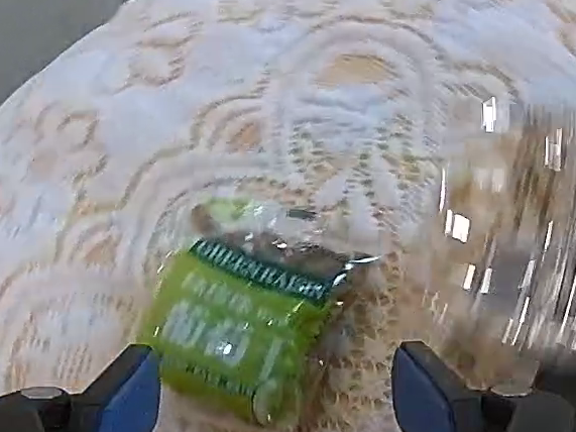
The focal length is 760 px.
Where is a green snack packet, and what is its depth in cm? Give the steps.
Location: (245, 330)
Opposite edges: (206, 403), (280, 236)
Apparent span = √((280 - 206)² + (403 - 236)²) = 183 px
Actual span ≈ 5.8 cm
Depth = focal length × actual span / apparent span = 760 × 5.8 / 183 = 24.1 cm
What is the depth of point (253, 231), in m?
0.259
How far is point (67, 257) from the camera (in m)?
0.292
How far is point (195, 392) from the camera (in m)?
0.219
